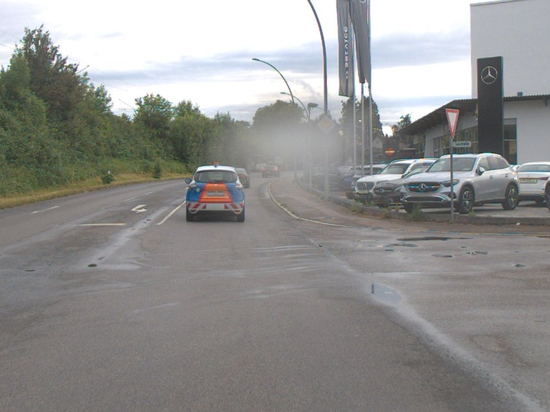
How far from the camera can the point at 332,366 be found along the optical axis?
6510 millimetres

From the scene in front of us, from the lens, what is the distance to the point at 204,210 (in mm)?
22093

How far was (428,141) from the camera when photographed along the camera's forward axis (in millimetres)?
73757

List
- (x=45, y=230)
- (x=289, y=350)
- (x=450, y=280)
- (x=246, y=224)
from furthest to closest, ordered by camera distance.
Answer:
(x=246, y=224)
(x=45, y=230)
(x=450, y=280)
(x=289, y=350)

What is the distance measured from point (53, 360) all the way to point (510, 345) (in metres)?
3.92

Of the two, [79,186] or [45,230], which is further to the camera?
[79,186]

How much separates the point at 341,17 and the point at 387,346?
3190cm

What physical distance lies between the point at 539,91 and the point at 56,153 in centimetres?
2932

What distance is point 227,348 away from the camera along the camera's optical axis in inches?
274

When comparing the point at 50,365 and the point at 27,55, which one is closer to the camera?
the point at 50,365

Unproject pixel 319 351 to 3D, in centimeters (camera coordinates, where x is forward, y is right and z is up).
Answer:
(706, 39, -120)

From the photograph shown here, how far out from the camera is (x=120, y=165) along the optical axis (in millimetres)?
66919

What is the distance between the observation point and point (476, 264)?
13.3m

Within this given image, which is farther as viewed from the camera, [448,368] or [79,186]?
[79,186]

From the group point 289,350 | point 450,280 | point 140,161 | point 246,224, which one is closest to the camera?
point 289,350

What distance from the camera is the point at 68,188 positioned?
48123 millimetres

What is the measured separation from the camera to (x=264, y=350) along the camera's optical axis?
22.9 ft

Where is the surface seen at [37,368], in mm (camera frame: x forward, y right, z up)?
(6100, -1809, -1184)

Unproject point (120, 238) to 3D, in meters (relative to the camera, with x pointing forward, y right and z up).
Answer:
(18.00, -3.49, -0.69)

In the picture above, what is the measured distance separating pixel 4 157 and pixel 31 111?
10472mm

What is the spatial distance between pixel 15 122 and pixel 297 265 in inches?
1351

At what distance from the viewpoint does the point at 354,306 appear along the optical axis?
923 cm

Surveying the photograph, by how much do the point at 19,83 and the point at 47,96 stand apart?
7628 millimetres
